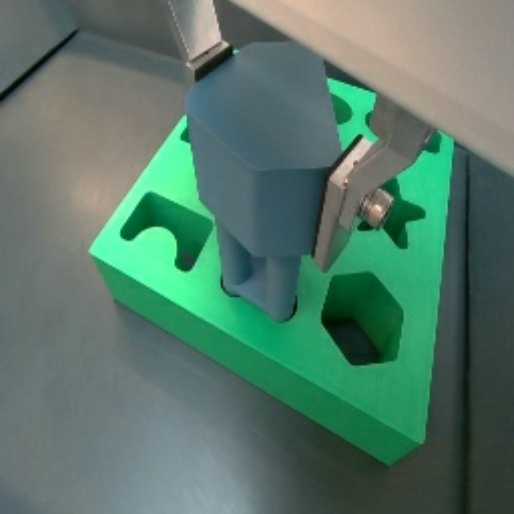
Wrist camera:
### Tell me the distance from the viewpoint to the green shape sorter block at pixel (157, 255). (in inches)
8.7 inches.

